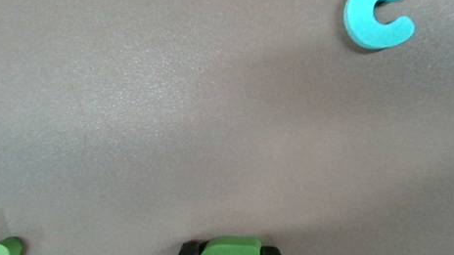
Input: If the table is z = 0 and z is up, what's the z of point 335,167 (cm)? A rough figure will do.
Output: around 0 centimeters
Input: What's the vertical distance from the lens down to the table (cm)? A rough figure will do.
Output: around 15 centimeters
